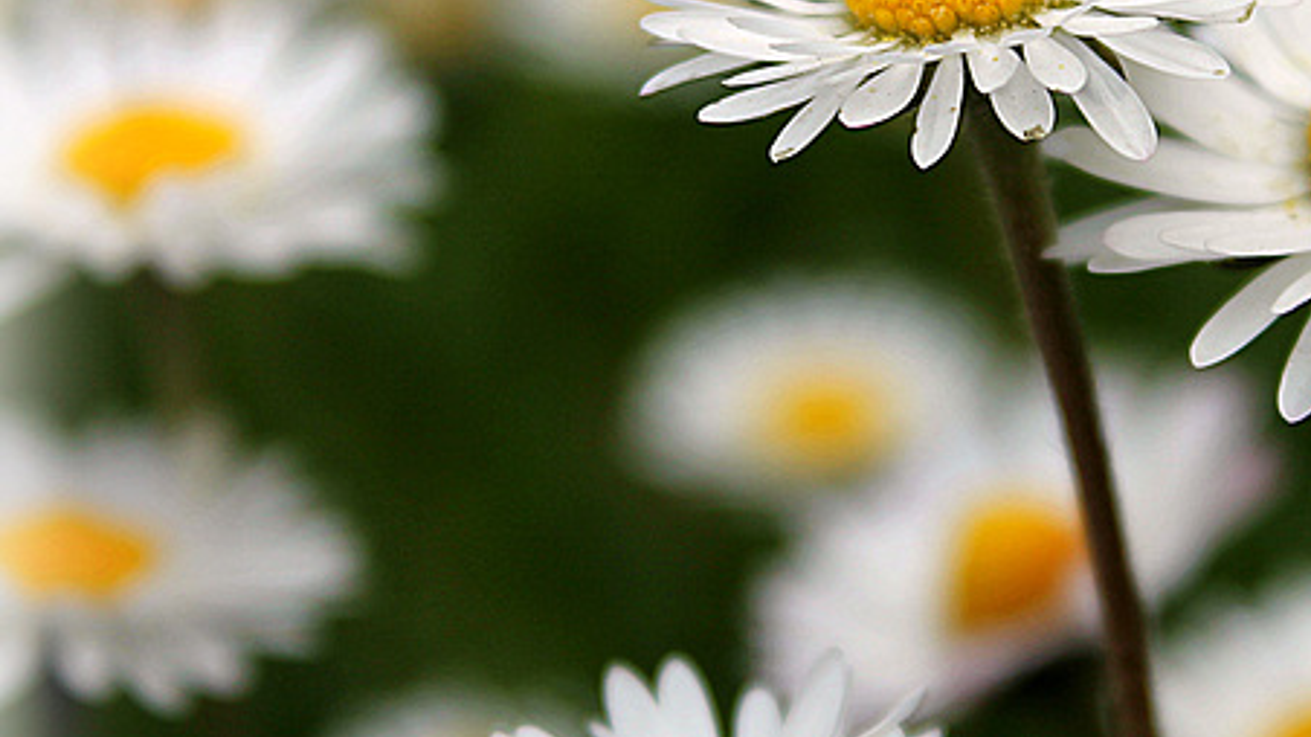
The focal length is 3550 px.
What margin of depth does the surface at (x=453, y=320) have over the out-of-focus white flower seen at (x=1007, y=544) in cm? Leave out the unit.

4.9

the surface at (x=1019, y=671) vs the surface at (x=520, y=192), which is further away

surface at (x=520, y=192)

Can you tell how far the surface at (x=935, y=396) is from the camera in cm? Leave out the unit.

20.7

